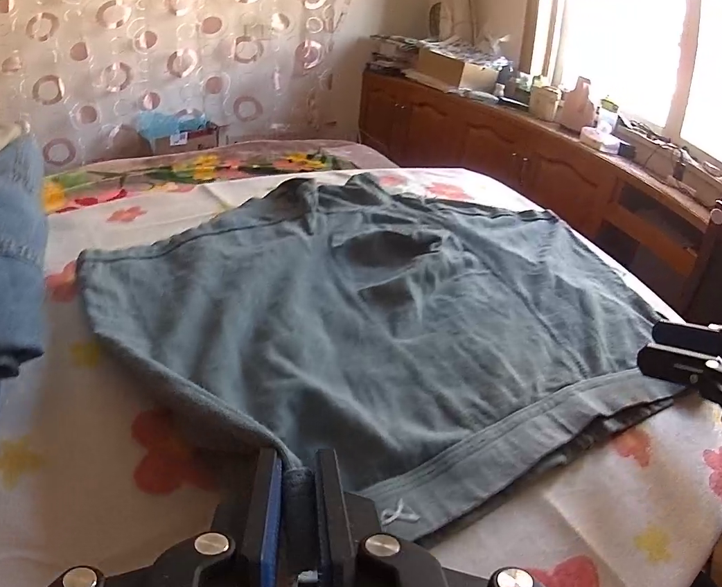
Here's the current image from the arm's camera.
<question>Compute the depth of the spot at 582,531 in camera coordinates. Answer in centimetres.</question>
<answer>14.5 centimetres</answer>
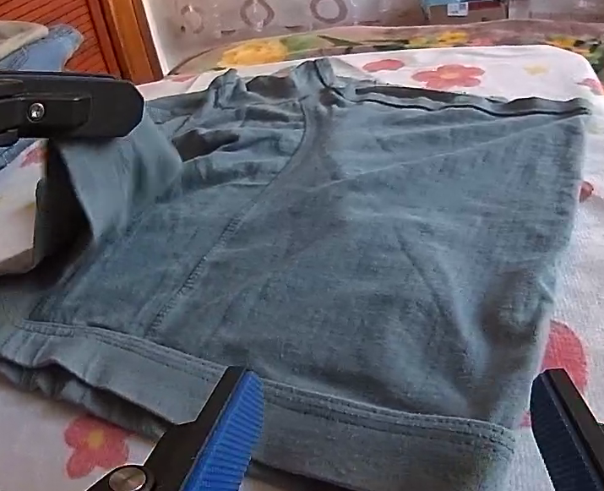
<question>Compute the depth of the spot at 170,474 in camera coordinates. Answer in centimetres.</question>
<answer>9.0 centimetres</answer>
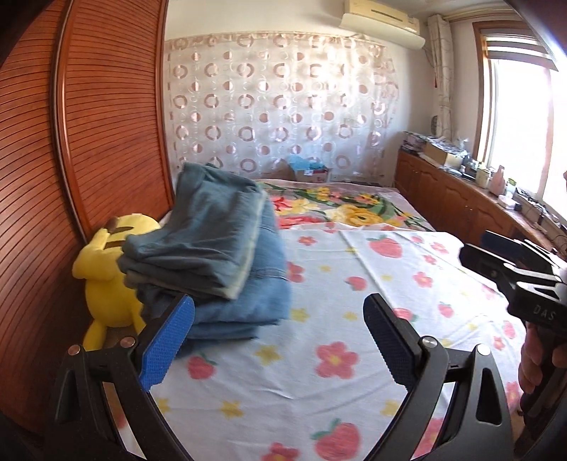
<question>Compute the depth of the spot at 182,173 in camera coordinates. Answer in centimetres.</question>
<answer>30.7 centimetres</answer>
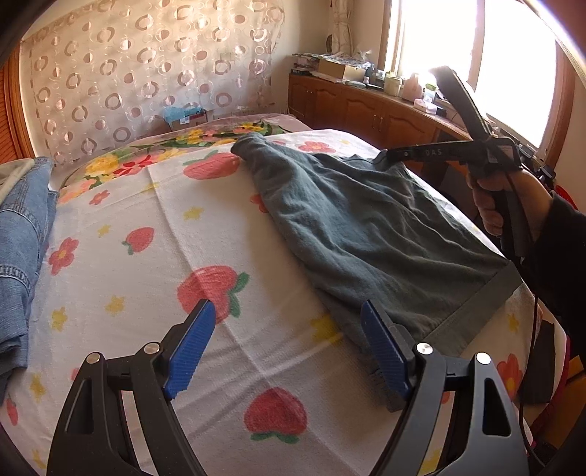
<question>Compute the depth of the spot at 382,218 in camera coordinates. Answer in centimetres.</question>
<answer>17.8 centimetres</answer>
